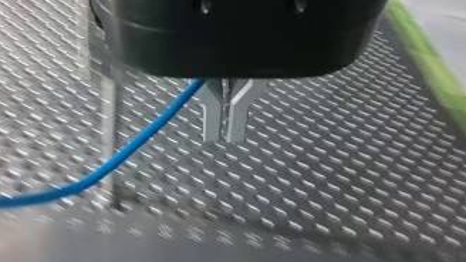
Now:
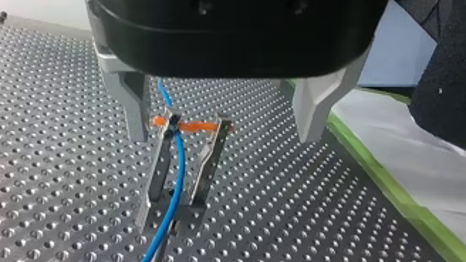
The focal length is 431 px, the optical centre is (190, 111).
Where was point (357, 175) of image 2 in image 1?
[403, 64]
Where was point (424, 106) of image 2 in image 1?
out of view
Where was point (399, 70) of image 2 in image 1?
out of view
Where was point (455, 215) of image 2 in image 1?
out of view
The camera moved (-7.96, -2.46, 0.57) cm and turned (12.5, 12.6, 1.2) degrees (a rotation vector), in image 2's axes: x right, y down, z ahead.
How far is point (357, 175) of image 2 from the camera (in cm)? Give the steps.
In image 1: (403, 64)
Lens distortion: small
With the camera's turn undone = (403, 64) rotated by (-12.5, -12.6, -1.2) degrees = (295, 156)
Shift in x = 295 - 357 = -62 px
Pixels from centre = 295 - 190 = 105 px
Depth = (focal length * move right - pixels from centre * move ahead) / shift = (431 * (-7.96) - 105 * 0.57) / (-62) = (-3430.76 - 59.85) / (-62) = -3490.61 / (-62) = 56.3 cm
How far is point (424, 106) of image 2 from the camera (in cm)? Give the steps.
In image 1: out of view, so can't triangulate
Depth ~ 88.2 cm
